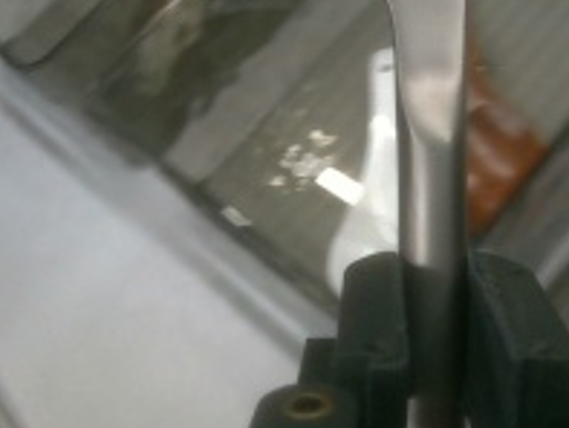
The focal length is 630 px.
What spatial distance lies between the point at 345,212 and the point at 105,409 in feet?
0.42

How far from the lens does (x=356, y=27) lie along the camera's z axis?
1.035 ft

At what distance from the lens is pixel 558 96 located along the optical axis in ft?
0.84

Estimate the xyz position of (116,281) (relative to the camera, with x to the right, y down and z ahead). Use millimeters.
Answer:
(-75, 31, 297)

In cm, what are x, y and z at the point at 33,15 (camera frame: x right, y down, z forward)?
(-14.7, -11.6, 40.7)

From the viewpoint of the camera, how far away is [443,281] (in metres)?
0.09

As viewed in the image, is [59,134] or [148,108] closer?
[148,108]

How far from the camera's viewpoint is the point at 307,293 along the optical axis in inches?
10.09

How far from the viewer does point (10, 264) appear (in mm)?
325

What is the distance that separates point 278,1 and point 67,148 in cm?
13.3

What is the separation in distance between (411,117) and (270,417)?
0.153ft

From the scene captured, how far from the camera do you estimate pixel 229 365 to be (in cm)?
25.7

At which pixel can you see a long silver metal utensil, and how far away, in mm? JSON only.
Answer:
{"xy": [428, 102], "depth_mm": 87}

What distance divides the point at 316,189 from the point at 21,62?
0.12 metres

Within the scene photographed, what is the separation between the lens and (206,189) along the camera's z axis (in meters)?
0.30

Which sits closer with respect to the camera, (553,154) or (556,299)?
(556,299)

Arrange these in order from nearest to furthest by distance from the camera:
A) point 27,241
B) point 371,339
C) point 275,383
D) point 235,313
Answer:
1. point 371,339
2. point 275,383
3. point 235,313
4. point 27,241

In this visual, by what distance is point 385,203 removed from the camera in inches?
9.70
